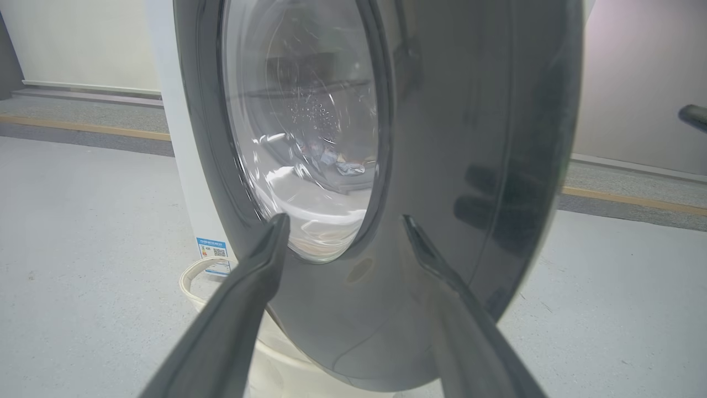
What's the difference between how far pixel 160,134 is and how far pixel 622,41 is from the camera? 33.0 centimeters
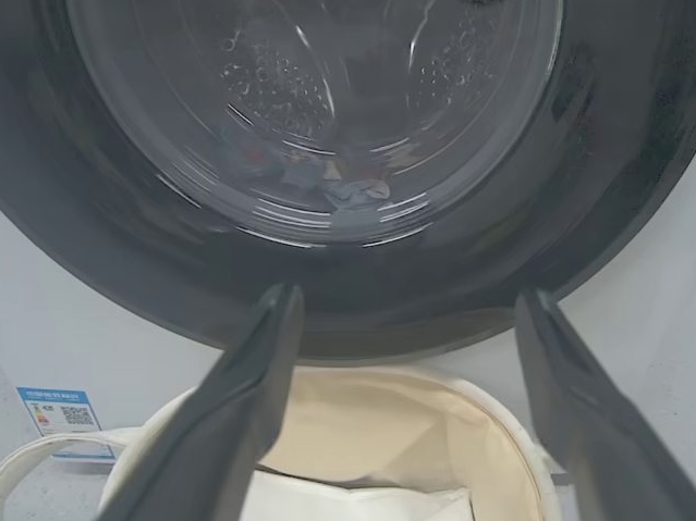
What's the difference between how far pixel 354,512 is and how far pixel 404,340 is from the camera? 9.8 centimeters
